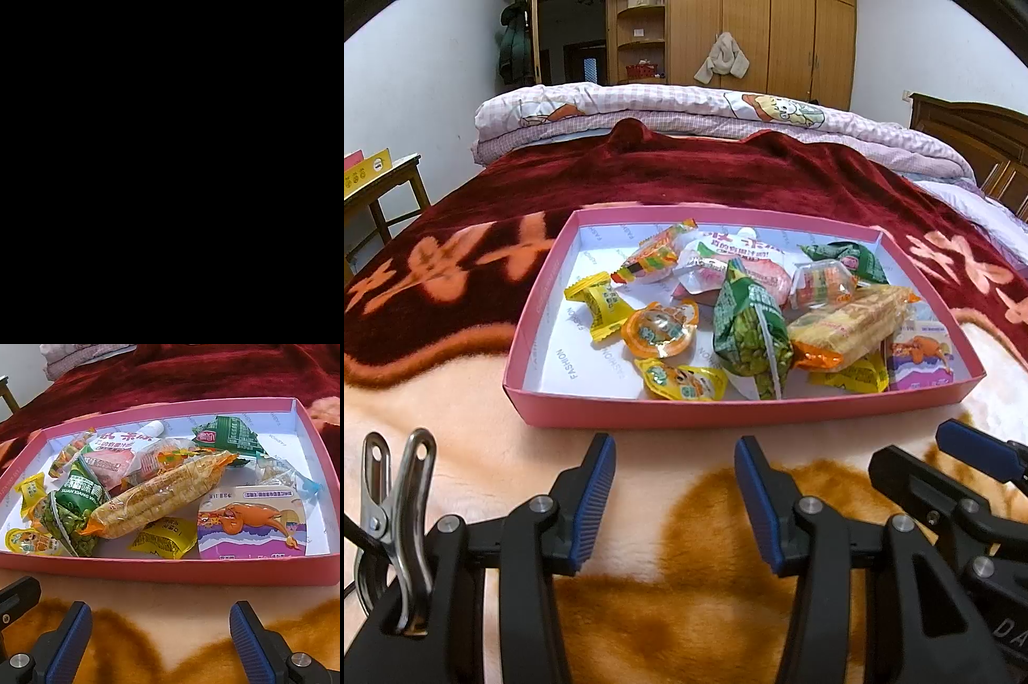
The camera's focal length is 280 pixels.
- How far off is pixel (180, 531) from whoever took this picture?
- roughly 0.155 meters
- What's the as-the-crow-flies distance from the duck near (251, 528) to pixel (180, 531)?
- roughly 0.041 meters
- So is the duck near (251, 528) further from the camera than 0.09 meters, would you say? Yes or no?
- yes
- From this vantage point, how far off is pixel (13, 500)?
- roughly 0.248 meters
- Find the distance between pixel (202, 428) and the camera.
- roughly 0.200 meters
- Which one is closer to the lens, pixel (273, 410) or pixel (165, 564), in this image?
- pixel (165, 564)
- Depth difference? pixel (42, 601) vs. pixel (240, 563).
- roughly 0.043 meters
